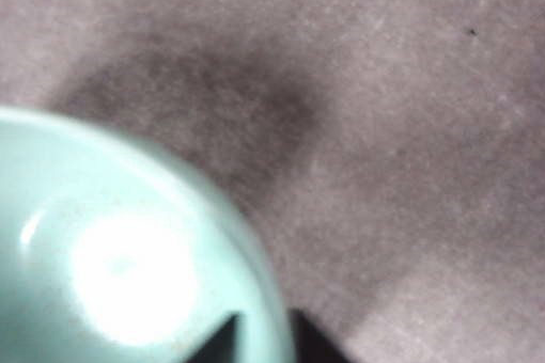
<question>Is it a move to the right to line the TCP up with the mint-green bowl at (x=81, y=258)? (yes/no)</question>
<answer>no</answer>
<question>Determine if the end effector, advanced 0.5 inches along its pointing direction, would still be short of the mint-green bowl. (yes/no)</question>
<answer>yes</answer>
